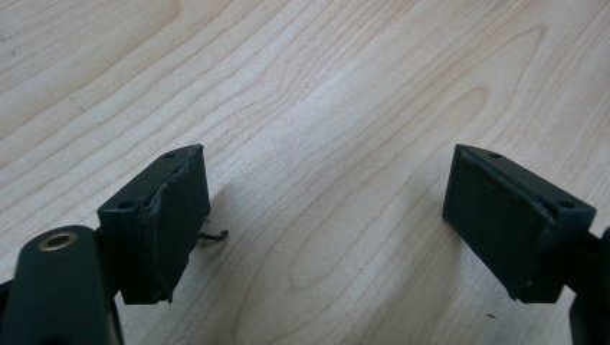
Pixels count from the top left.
Which is at a greater distance from the camera, the point at (x=194, y=13) or the point at (x=153, y=128)?
The point at (x=194, y=13)
I'm checking: the point at (x=15, y=68) further than 0.06 meters from the camera?
Yes
Tell me the distance from the viewpoint to the point at (x=192, y=137).
0.112 meters
Need to know the nearer one: the point at (x=510, y=78) or the point at (x=394, y=306).
The point at (x=394, y=306)
Looking at this photo, what's the depth of the point at (x=295, y=286)?
0.091 meters
